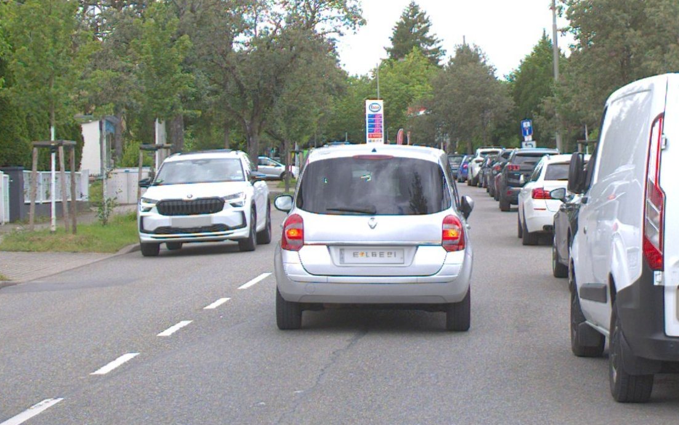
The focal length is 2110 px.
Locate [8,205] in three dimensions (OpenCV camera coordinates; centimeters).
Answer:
(-755, -17, 4817)

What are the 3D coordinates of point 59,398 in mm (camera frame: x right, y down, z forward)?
(-1790, 1182, 13489)

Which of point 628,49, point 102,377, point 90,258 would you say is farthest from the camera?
point 628,49

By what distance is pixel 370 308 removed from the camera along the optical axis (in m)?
16.9

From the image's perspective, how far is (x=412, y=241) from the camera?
16843 mm

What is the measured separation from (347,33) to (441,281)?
53.9m

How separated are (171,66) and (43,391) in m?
35.0

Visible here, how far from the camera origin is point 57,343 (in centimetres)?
1792

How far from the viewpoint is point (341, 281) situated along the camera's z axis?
16.8m

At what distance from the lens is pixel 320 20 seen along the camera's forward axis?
69.0 metres

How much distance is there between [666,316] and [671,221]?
545mm

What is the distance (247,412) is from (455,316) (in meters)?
5.12

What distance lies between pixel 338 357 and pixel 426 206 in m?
1.56

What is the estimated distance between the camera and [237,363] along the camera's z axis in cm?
1559

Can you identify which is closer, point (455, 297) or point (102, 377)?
point (102, 377)

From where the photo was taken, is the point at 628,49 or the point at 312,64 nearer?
the point at 628,49

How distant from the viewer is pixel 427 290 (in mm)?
16797

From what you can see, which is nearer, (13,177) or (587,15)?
(13,177)

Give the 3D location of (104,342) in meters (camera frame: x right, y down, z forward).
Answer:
(-1.99, 1.09, 17.87)

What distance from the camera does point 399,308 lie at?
16866mm

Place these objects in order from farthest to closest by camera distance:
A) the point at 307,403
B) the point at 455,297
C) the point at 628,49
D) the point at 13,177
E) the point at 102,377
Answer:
the point at 628,49 > the point at 13,177 > the point at 455,297 > the point at 102,377 > the point at 307,403

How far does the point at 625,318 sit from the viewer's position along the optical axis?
43.9 feet

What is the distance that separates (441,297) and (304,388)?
321cm
